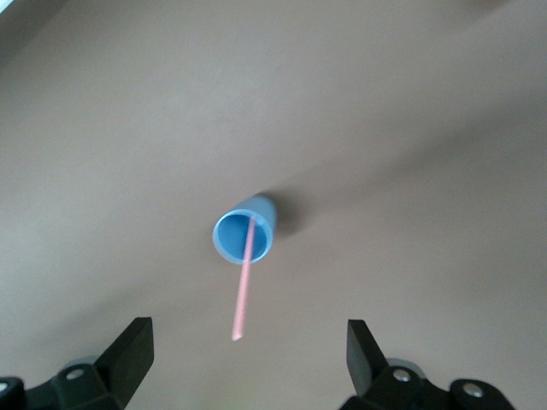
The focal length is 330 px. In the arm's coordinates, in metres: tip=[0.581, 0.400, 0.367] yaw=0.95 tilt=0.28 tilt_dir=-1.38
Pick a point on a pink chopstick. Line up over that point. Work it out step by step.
Pink chopstick: pixel (248, 255)
Where the gripper would land: (313, 170)
Gap right in the picture ~ -0.078 m
Gap up in the picture ~ -0.099 m
Picture right, in the arm's axes = (cos(yaw), sin(yaw)) = (cos(0.95), sin(0.95)) = (0.582, 0.813)
Picture up, in the arm's axes = (-sin(yaw), cos(yaw)) = (-0.813, 0.582)
Move = gap right * picture right + gap up * picture up = -0.078 * (0.582, 0.813) + (-0.099) * (-0.813, 0.582) = (0.035, -0.121) m
Target = tip + move = (0.581, 0.400) + (0.035, -0.121) = (0.616, 0.279) m
Length of the move = sqrt(0.035**2 + (-0.121)**2) = 0.126 m
Lined up already (within 0.02 m)? 0.126 >= 0.02, so no
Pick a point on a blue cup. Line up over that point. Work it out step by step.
Blue cup: pixel (231, 230)
Where the gripper would land: (313, 170)
Gap right in the picture ~ -0.117 m
Gap up in the picture ~ -0.082 m
Picture right, in the arm's axes = (cos(yaw), sin(yaw)) = (cos(0.95), sin(0.95)) = (0.582, 0.813)
Picture up, in the arm's axes = (-sin(yaw), cos(yaw)) = (-0.813, 0.582)
Move = gap right * picture right + gap up * picture up = -0.117 * (0.582, 0.813) + (-0.082) * (-0.813, 0.582) = (-0.001, -0.143) m
Target = tip + move = (0.581, 0.400) + (-0.001, -0.143) = (0.580, 0.257) m
Length of the move = sqrt((-0.001)**2 + (-0.143)**2) = 0.143 m
Lined up already (within 0.02 m)? 0.143 >= 0.02, so no
